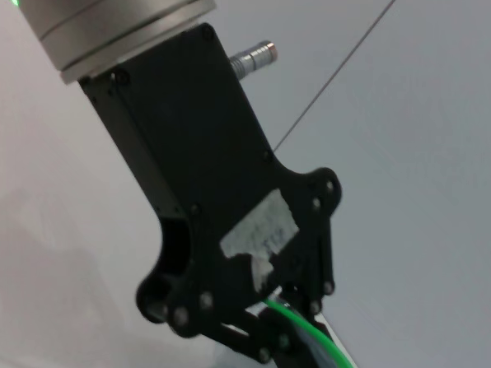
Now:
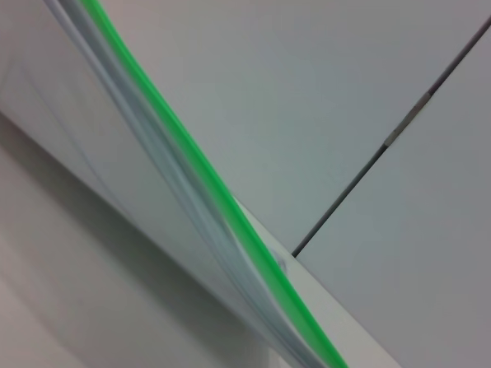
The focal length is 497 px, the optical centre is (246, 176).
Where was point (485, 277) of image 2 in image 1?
out of view
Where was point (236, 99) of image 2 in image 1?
[434, 343]
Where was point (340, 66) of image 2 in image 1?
out of view
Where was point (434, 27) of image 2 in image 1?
out of view
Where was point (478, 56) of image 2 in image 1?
out of view
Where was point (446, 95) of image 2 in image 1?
out of view
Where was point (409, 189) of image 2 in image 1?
out of view
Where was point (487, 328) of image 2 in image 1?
out of view
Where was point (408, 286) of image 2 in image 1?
out of view
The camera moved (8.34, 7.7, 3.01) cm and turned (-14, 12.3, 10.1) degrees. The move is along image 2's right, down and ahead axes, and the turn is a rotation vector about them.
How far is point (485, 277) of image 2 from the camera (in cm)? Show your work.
In image 1: out of view, so can't triangulate
Depth by eye: about 35.1 cm
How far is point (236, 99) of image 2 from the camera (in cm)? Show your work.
In image 1: (434, 343)
Lens distortion: small
With the camera's turn undone = (434, 343) rotated by (14, -12.3, -10.1) degrees = (328, 188)
Parallax in x = 328 - 236 = 92 px
Pixels from centre = 328 - 246 = 82 px
Depth = (focal length * move right - pixels from centre * move ahead) / parallax = (497 * 8.34 - 82 * 3.01) / 92 = (4144.98 - 246.82) / 92 = 3898.16 / 92 = 42.4 cm
